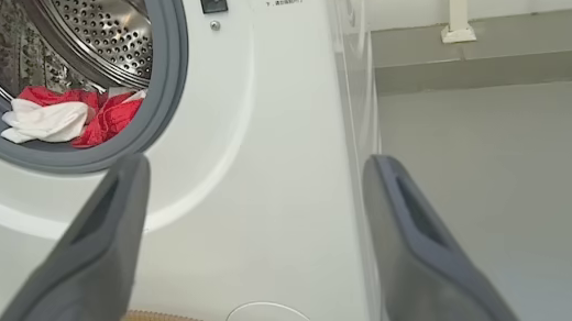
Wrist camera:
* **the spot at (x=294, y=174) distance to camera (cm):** 46.6
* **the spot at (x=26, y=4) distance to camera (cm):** 74.1
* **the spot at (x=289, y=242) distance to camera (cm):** 50.9
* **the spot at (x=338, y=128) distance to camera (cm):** 43.6
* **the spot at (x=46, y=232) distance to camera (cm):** 57.1
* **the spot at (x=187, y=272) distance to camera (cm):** 55.4
